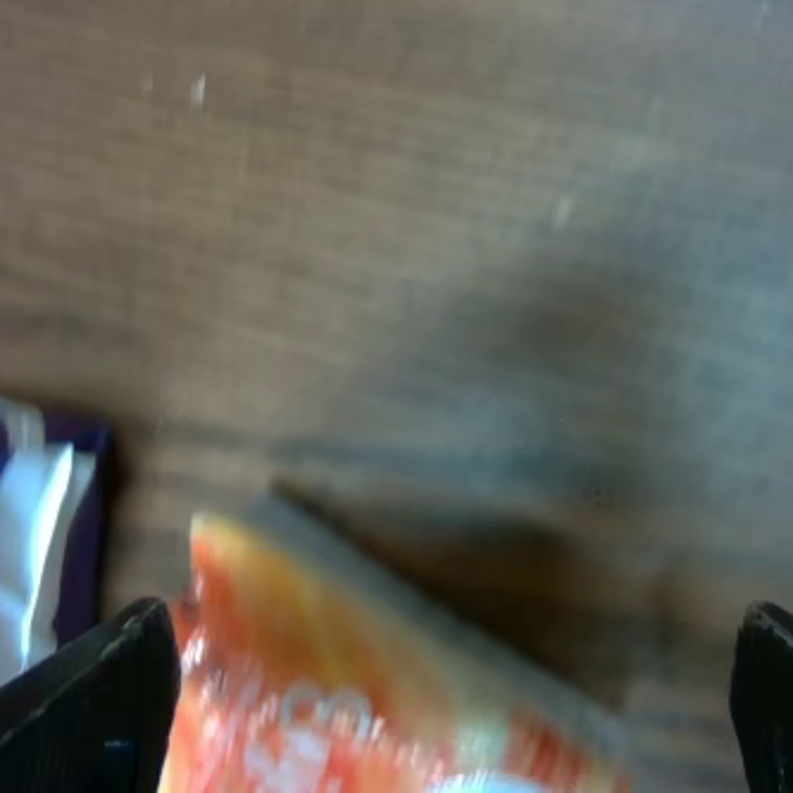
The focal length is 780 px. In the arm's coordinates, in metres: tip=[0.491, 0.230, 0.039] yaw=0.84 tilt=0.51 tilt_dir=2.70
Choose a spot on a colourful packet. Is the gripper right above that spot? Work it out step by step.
Colourful packet: at (353, 696)
Where the gripper would land: (486, 574)
Error right in the picture ≈ -0.017 m
Error up in the picture ≈ -0.014 m
Picture right, in the arm's axes = (cos(yaw), sin(yaw)) = (cos(0.84), sin(0.84)) = (0.667, 0.745)
Picture up, in the arm's axes = (-sin(yaw), cos(yaw)) = (-0.745, 0.667)
Move = error right × picture right + error up × picture up = -0.017 × (0.667, 0.745) + (-0.014) × (-0.745, 0.667) = (-0.001, -0.022) m
Target = tip + move = (0.491, 0.230) + (-0.001, -0.022) = (0.490, 0.208) m
Distance to move = √((-0.001)² + (-0.022)²) = 0.022 m
Lined up (within 0.02 m)? 0.022 ≥ 0.02, so no
